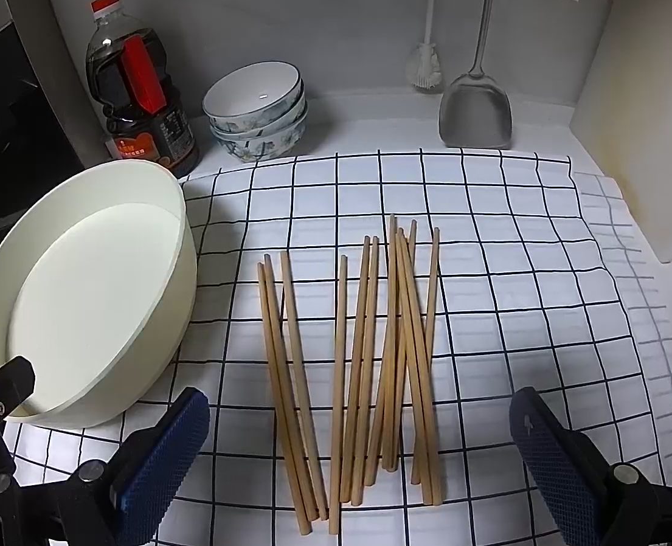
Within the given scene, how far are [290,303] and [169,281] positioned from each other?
0.111 m

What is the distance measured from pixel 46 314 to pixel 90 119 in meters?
0.301

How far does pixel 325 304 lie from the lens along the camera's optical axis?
0.327 meters

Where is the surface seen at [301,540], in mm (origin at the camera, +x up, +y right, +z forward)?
(-185, -27, 213)

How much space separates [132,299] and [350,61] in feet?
1.247

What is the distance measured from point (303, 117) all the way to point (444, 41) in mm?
207

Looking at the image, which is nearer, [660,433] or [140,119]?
[660,433]

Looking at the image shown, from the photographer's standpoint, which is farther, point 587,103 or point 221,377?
point 587,103

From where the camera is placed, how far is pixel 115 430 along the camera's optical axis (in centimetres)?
26.5

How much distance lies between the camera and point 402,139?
46.7 cm

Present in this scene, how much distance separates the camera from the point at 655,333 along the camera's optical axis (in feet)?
0.900

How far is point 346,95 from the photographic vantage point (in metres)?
0.469

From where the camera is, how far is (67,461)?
9.63 inches

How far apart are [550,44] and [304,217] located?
0.412m

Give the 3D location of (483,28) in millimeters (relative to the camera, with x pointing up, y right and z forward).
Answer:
(277, 158, 331)

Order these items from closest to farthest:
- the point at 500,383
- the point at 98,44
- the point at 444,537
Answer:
the point at 444,537, the point at 500,383, the point at 98,44

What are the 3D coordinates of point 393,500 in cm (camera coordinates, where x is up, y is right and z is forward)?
(-16.0, 3.9, 22.8)

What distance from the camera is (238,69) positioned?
0.411m

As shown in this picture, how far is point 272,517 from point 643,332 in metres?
0.376

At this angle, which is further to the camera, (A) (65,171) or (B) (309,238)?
(A) (65,171)

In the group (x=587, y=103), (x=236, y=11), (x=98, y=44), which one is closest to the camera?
(x=98, y=44)

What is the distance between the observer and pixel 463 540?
202 mm

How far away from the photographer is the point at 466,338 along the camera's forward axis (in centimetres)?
29.7
